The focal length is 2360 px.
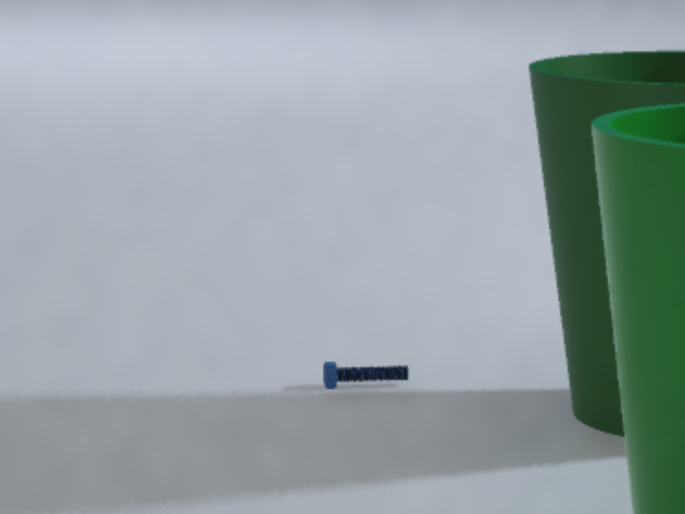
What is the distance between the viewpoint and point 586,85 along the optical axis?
0.526 metres

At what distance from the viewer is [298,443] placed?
54.0cm

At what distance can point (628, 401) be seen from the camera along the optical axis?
1.350 ft

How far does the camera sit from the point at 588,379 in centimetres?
55.1

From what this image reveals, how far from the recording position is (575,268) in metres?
0.545

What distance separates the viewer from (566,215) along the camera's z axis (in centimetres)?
54.4

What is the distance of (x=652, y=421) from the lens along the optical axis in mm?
404
